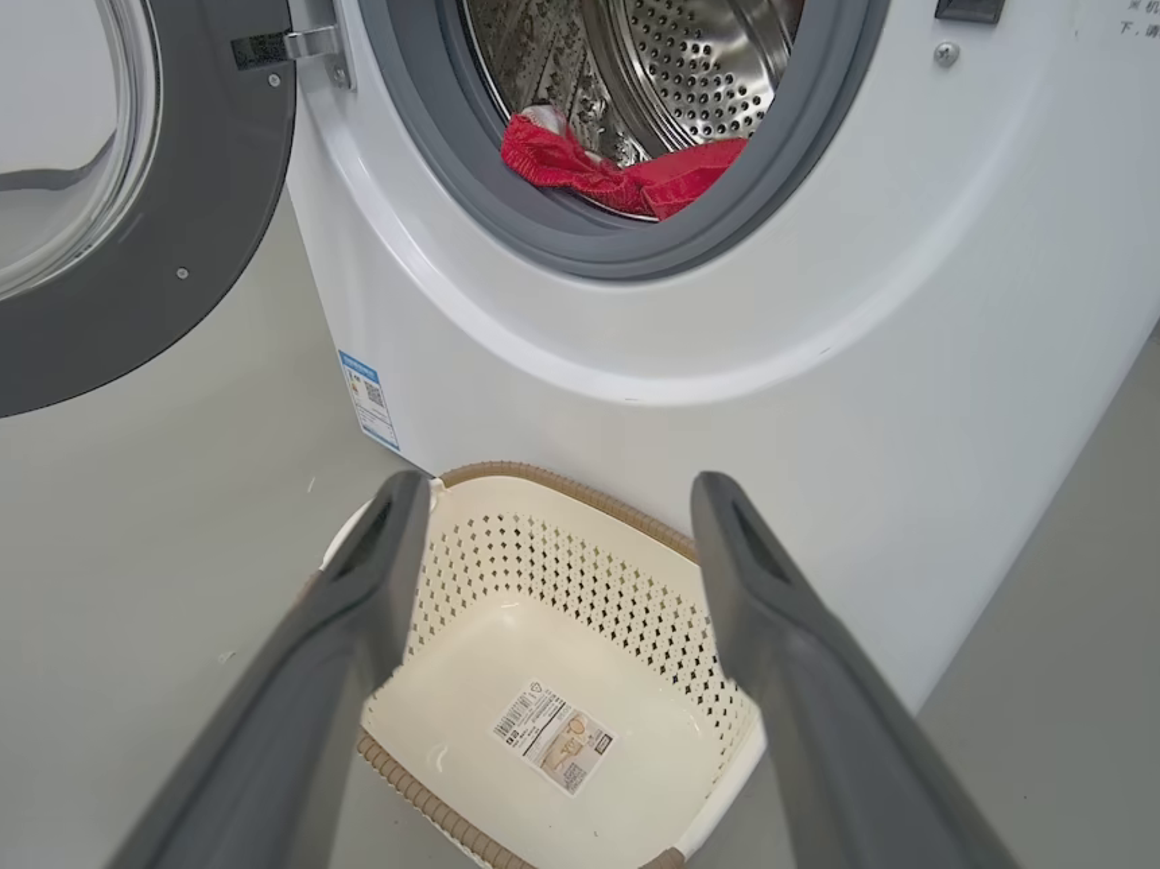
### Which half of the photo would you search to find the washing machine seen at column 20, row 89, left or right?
Left

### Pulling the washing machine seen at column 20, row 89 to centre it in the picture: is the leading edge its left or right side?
Right

